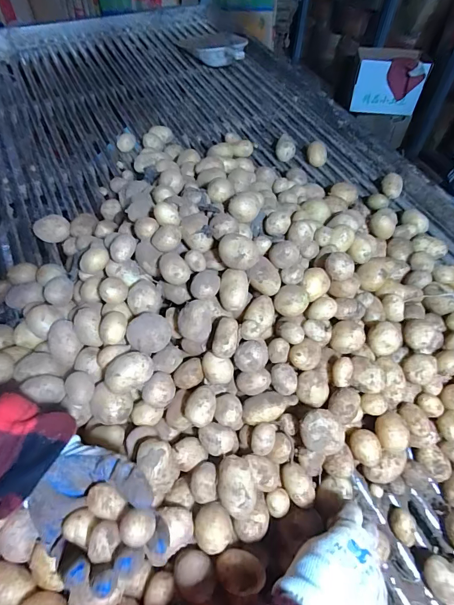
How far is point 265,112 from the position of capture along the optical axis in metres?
0.958

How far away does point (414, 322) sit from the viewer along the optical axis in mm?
538

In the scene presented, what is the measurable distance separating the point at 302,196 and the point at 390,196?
0.206 m

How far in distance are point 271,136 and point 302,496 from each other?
2.724 feet

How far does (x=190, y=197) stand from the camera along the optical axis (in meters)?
0.544

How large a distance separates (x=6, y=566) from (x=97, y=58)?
1340 millimetres

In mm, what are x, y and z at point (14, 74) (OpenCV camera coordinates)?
(-642, -692, 1056)

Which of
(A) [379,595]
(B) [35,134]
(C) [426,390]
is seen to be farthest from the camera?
(B) [35,134]

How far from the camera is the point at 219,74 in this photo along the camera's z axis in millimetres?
1069

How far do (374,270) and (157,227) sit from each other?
35.1 cm

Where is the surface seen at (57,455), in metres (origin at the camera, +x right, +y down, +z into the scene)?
(-0.172, 0.155, 0.366)

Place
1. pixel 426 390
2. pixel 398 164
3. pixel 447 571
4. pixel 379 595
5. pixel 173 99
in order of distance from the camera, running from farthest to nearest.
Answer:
pixel 173 99
pixel 398 164
pixel 426 390
pixel 447 571
pixel 379 595

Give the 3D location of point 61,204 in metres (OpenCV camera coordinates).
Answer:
(-0.360, -0.215, 0.768)

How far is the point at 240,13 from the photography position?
1279mm

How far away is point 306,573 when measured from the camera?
338 millimetres

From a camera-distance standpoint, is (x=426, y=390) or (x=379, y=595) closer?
(x=379, y=595)

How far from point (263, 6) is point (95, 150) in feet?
2.978

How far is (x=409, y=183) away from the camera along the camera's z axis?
2.532 feet

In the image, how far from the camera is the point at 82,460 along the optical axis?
0.362 meters

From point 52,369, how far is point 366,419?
44.5cm

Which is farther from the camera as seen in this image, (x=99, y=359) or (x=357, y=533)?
(x=99, y=359)

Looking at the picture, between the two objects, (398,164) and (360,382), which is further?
(398,164)

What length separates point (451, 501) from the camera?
46.9 cm
